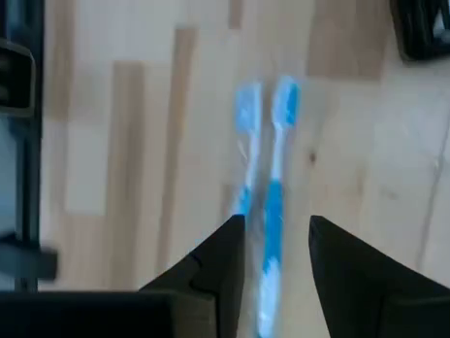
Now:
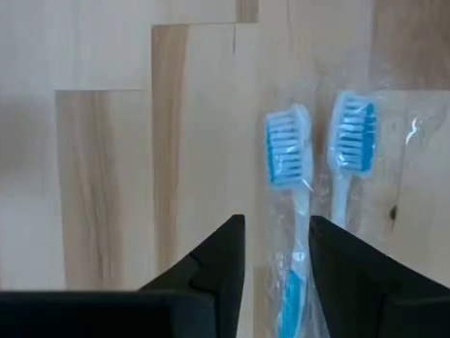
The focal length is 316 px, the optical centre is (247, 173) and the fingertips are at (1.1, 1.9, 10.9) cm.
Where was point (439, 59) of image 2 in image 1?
[348, 61]
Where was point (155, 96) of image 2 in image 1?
[173, 71]
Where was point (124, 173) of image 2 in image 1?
[150, 119]
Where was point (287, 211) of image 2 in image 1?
[246, 150]
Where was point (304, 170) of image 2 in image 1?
[256, 125]
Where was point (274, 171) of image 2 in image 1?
[240, 124]
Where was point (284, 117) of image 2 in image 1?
[247, 91]
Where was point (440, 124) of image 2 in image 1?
[346, 101]
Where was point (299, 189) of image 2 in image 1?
[253, 137]
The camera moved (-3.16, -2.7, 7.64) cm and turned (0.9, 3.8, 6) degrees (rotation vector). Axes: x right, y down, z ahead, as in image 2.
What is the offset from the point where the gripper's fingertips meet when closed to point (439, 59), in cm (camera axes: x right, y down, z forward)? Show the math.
Match in image 1: (348, 61)
Lens distortion: small
With the camera's turn undone = (348, 61) rotated by (-0.9, -3.8, -6) degrees = (313, 60)
Shift in x = 313 - 439 = -126 px
Pixels from centre = 313 - 247 = 66 px
Depth = (focal length × move right - pixels from centre × move ahead) / shift = (316 × (-3.16) - 66 × 7.64) / (-126) = (-998.56 - 504.24) / (-126) = -1502.8 / (-126) = 11.9 cm
Right of the camera = (x - centre x) × depth / focal length = (439 - 247) × 11.9 / 316 = 7.2 cm
Down from the camera = (y - centre y) × depth / focal length = (59 - 173) × 11.9 / 316 = -4.3 cm
Offset = (right, down, depth) - fingertips = (7.2, -4.3, 11.9) - (1.1, 1.9, 10.9) = (6.1, -6.2, 1.0) cm
Would closing now pinch that exact spot? no
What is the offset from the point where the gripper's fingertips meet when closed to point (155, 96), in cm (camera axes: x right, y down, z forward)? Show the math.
Match in image 1: (173, 71)
Lens distortion: small
With the camera's turn undone = (173, 71) rotated by (-0.9, -3.8, -6) degrees = (141, 84)
Shift in x = 141 - 155 = -14 px
Pixels from centre = 141 - 247 = -106 px
Depth = (focal length × move right - pixels from centre × move ahead) / shift = (316 × (-3.16) - (-106) × 7.64) / (-14) = (-998.56 - (-809.84)) / (-14) = -188.72 / (-14) = 13.5 cm
Right of the camera = (x - centre x) × depth / focal length = (155 - 247) × 13.5 / 316 = -3.9 cm
Down from the camera = (y - centre y) × depth / focal length = (96 - 173) × 13.5 / 316 = -3.3 cm
Offset = (right, down, depth) - fingertips = (-3.9, -3.3, 13.5) - (1.1, 1.9, 10.9) = (-5.0, -5.2, 2.6) cm
Would closing now pinch that exact spot? no
